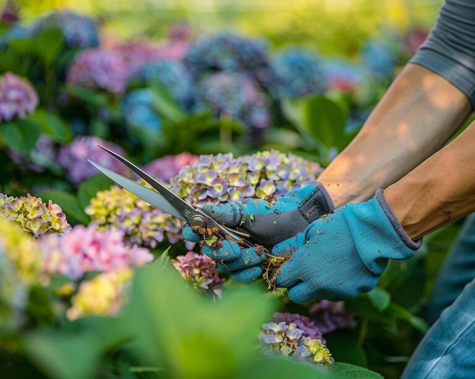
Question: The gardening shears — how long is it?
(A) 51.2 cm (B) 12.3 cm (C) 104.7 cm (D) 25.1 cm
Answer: (D) 25.1 cm

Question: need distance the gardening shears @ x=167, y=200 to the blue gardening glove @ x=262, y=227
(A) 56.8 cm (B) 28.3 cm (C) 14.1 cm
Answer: (C) 14.1 cm

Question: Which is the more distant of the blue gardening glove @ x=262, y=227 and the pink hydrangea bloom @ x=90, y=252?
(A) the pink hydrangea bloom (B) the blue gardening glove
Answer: (B) the blue gardening glove

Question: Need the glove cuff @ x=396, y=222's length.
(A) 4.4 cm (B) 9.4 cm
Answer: (B) 9.4 cm

